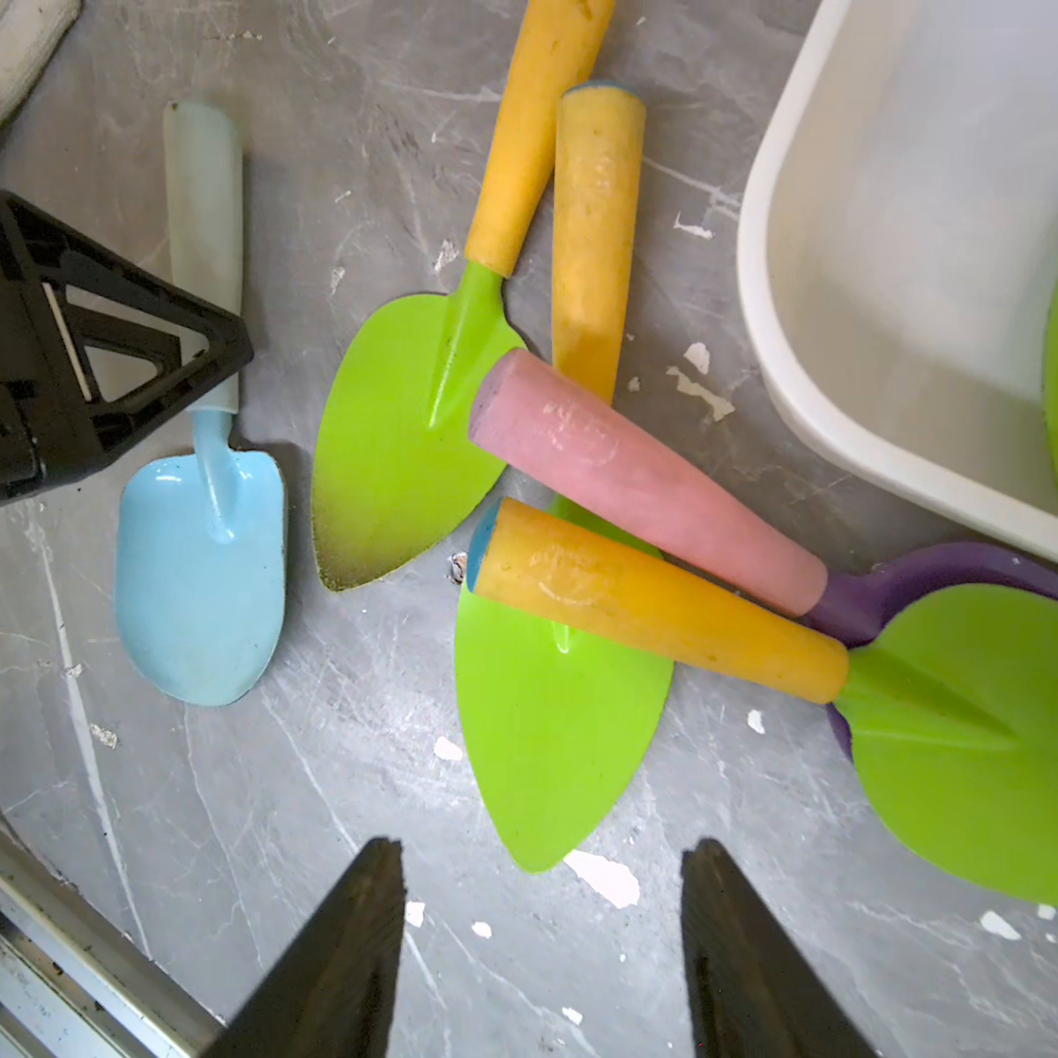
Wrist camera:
If someone viewed this photo upside down, would the yellow handle near 599,122 look higher than the pink handle near 546,428 to them?
no
With scissors working up from the picture's bottom, which of the pink handle near 546,428 or the yellow handle near 599,122 do they reach first?
the pink handle
